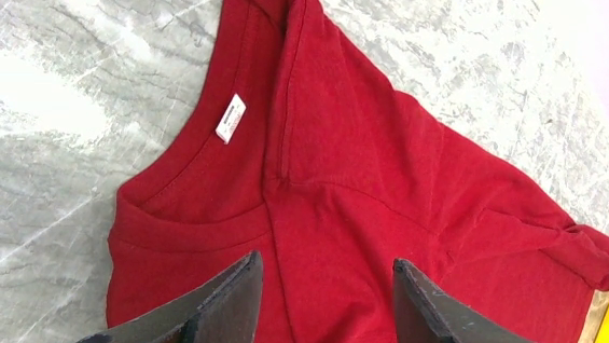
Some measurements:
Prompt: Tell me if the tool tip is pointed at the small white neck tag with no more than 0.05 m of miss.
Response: no

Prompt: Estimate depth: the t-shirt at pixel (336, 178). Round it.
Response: 0.31 m

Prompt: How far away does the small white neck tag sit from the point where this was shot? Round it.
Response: 0.26 m

